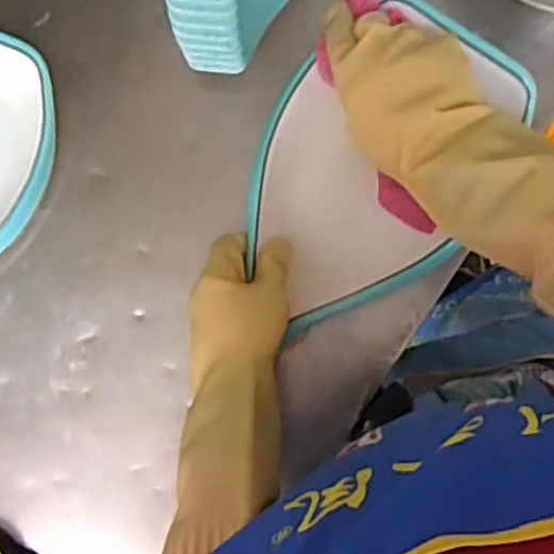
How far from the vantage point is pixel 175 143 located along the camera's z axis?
1.938 feet

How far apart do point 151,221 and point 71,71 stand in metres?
0.138

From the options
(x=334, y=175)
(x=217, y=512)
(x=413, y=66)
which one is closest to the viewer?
(x=217, y=512)

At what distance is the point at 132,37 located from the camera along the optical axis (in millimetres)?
598

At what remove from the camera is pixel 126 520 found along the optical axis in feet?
1.864

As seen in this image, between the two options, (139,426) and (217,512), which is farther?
(139,426)

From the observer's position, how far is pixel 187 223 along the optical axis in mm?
587

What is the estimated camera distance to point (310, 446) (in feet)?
1.841

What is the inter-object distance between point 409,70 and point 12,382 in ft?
1.261

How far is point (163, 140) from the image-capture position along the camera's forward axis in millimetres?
591

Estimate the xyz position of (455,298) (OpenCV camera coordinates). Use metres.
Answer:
(0.198, 0.026, 0.831)

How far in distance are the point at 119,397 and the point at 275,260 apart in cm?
16.8

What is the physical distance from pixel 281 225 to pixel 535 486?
12.53 inches

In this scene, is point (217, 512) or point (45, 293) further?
point (45, 293)

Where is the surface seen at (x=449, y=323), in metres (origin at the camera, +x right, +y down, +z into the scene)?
(0.179, 0.050, 0.775)

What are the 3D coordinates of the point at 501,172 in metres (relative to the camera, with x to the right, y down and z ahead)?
(0.127, -0.058, 0.435)

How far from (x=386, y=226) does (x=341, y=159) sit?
6.1 centimetres

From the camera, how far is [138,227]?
0.584 metres

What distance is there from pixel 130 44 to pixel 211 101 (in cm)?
8.2

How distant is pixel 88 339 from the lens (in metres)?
0.565

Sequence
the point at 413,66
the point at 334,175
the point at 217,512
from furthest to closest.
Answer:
the point at 334,175
the point at 413,66
the point at 217,512

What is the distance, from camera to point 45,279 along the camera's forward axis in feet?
1.901

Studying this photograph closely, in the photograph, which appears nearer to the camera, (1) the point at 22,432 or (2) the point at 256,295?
(2) the point at 256,295
